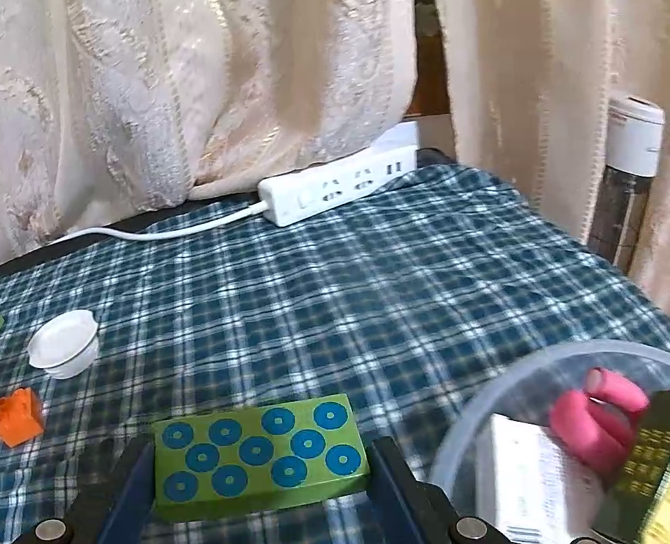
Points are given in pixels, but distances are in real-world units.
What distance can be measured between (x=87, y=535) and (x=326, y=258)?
1.028 feet

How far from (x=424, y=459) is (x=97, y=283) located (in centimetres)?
33.7

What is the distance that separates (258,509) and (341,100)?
0.345 meters

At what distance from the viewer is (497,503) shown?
0.141 m

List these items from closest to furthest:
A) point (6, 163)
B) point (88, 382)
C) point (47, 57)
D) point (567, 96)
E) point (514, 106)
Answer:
point (88, 382), point (47, 57), point (6, 163), point (567, 96), point (514, 106)

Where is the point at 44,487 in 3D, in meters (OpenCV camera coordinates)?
(-0.169, 0.124, 0.182)

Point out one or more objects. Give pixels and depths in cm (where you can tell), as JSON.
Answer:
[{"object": "orange brick", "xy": [20, 417], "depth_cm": 20.9}, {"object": "power strip", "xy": [335, 185], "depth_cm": 43.3}, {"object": "white cup", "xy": [64, 343], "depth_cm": 27.0}, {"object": "white box", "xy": [527, 488], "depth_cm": 14.7}, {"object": "dark bottle", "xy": [627, 182]}, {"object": "clear bowl", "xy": [469, 436]}]

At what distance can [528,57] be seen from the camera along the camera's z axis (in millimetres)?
442

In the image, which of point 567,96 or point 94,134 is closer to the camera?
point 94,134

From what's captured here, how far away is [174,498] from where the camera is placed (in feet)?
0.303

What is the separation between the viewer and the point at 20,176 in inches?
15.40

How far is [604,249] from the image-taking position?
0.594 meters

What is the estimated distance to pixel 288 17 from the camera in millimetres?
406

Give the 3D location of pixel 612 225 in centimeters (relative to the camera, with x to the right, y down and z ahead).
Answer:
(43.8, -8.9, 56.0)

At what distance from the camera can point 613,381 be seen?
16.6 cm

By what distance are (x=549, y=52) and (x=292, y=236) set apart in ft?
1.265

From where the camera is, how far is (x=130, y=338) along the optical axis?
297 mm
